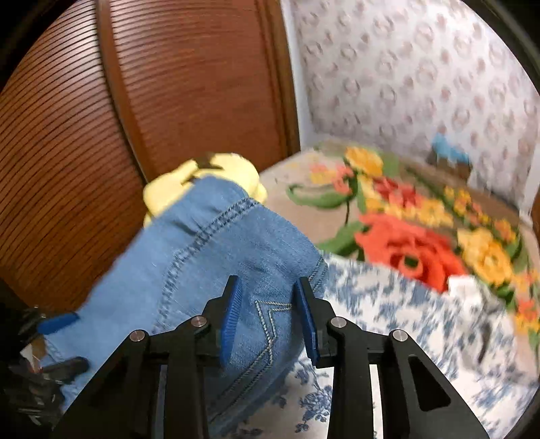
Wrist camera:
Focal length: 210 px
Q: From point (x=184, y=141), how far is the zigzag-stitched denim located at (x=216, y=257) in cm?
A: Roughly 54.5 cm
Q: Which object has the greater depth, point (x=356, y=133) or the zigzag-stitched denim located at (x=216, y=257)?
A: Point (x=356, y=133)
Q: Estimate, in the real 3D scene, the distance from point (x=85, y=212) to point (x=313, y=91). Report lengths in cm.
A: Roughly 187.8 cm
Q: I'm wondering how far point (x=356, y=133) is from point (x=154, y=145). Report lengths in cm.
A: Roughly 163.7 cm
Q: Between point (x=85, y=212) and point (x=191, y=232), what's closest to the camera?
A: Point (x=191, y=232)
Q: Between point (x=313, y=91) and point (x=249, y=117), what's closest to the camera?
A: Point (x=249, y=117)
